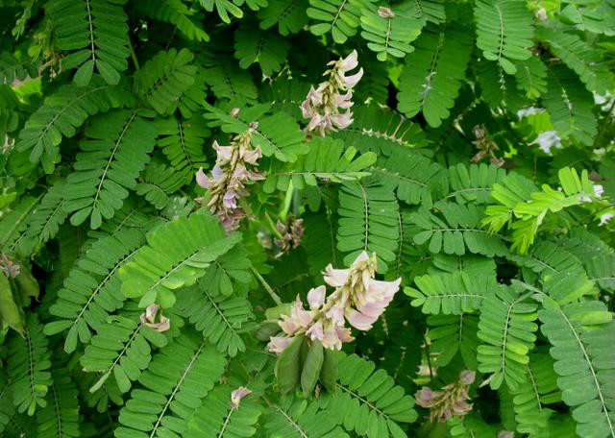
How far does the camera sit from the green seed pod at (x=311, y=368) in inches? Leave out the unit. 21.7
